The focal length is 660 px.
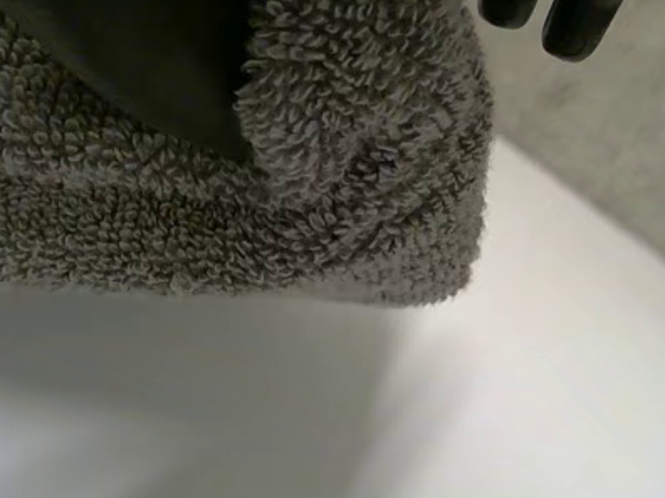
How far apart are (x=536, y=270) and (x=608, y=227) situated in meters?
0.171

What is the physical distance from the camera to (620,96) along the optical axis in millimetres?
621

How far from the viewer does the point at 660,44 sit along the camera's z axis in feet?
1.947

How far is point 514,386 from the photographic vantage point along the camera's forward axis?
387mm

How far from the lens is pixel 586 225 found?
60.7cm

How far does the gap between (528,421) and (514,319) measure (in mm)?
83

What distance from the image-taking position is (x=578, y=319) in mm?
474

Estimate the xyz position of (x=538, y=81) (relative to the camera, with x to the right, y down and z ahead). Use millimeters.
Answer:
(205, -168, 654)

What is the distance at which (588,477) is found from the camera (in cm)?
35.9

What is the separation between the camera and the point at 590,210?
0.638 meters

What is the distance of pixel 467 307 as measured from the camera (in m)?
0.421

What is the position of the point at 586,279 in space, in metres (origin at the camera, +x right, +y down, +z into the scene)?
(0.199, 0.023, 0.528)

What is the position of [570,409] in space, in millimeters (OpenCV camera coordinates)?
(137, 92, 393)

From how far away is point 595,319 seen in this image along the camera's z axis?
0.484 metres
